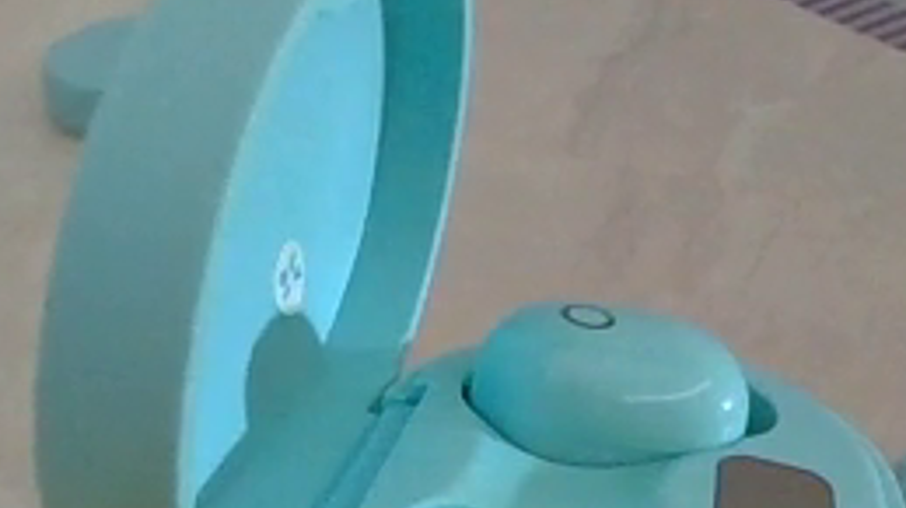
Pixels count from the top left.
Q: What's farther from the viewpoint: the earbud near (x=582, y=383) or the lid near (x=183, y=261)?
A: The earbud
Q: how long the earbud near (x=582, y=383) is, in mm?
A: Approximately 21 mm
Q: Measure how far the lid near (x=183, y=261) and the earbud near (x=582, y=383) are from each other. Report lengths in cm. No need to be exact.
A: Approximately 4 cm
